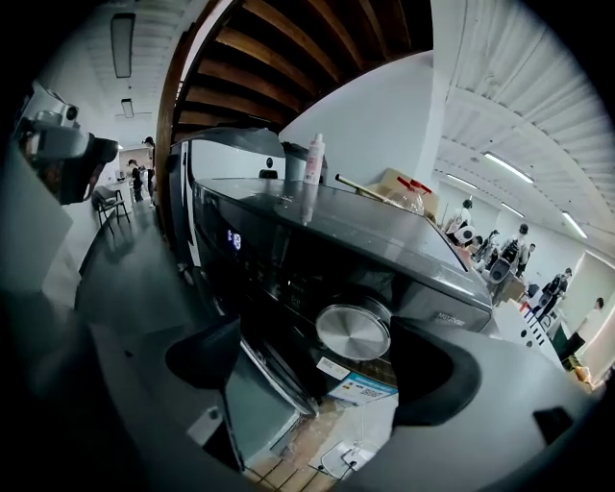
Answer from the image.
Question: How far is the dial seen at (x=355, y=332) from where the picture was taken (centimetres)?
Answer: 10.3

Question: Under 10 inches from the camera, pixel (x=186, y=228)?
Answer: no

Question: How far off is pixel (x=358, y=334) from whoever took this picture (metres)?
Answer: 0.101

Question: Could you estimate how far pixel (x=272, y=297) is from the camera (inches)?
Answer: 6.7

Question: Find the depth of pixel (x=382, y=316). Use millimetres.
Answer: 96

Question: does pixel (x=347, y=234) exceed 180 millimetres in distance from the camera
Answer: no

